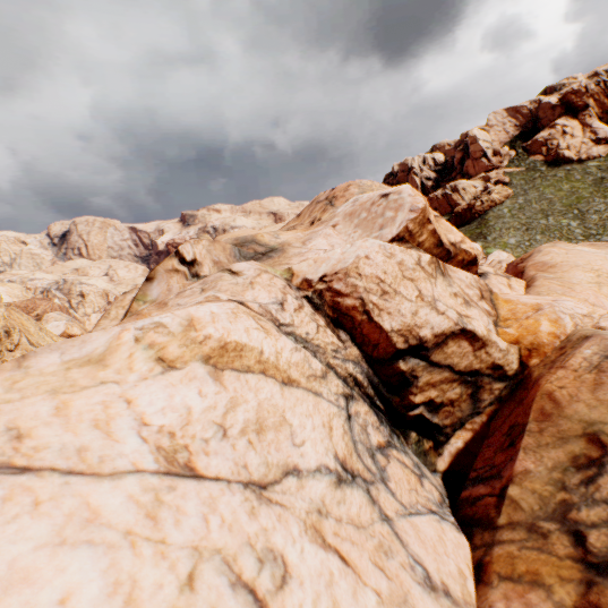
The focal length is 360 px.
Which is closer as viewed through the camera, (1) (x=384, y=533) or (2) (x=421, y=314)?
(1) (x=384, y=533)

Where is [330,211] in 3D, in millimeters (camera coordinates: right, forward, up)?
(1747, 23368, 6033)

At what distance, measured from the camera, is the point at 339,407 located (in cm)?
1143

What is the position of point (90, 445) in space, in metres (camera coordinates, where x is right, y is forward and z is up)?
(-3.43, 6.10, -2.28)

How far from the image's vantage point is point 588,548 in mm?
7276

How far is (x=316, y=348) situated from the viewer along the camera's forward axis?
12534 millimetres

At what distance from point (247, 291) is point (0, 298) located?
62.0 m

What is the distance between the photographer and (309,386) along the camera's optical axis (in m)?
11.0

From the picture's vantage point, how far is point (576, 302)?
15.6 m

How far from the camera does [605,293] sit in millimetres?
18489

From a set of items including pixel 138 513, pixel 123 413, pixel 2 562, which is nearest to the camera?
pixel 2 562

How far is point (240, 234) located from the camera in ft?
113

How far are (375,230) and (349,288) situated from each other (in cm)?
554

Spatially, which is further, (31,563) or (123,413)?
(123,413)

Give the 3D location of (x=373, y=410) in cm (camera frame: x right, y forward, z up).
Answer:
(252, 1299, -383)

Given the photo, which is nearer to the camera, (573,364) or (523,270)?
(573,364)

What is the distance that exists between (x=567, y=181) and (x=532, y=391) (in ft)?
217

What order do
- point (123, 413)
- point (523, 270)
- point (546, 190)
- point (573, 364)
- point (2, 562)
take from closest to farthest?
point (2, 562)
point (123, 413)
point (573, 364)
point (523, 270)
point (546, 190)

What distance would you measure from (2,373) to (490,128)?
92.0 m

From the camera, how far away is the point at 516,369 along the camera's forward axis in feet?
44.2

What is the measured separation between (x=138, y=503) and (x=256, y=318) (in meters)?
6.79

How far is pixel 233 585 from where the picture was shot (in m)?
5.15

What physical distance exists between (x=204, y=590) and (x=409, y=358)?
991 centimetres
